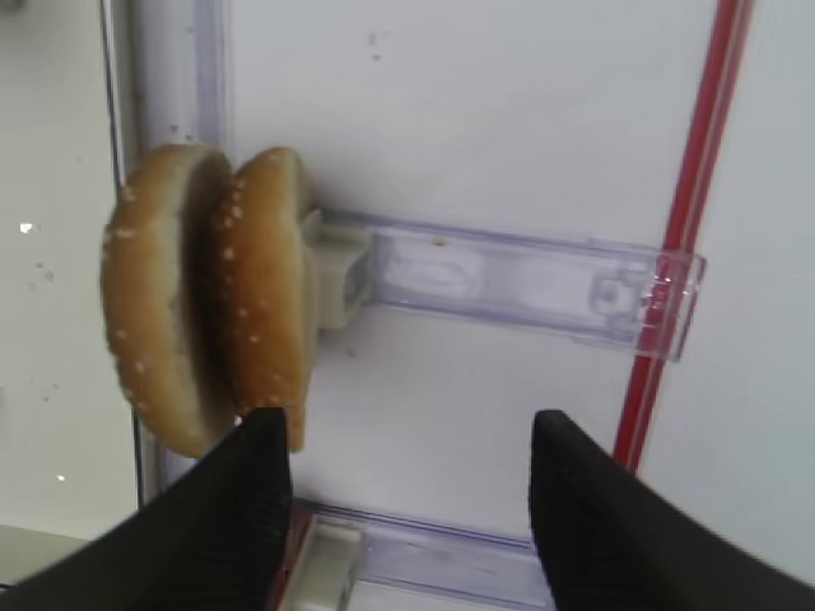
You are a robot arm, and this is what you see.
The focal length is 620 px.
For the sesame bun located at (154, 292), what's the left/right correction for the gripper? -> 5.6 centimeters left
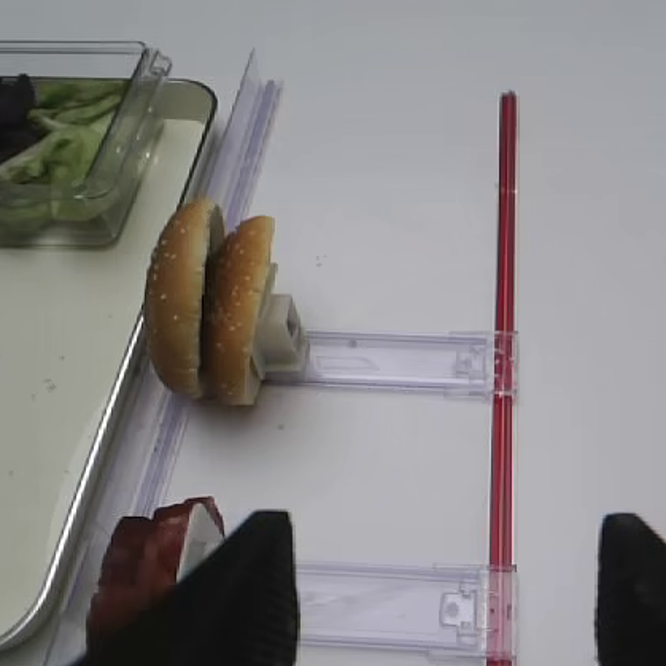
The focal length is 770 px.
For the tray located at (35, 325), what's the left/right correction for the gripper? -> 21.9 centimeters left
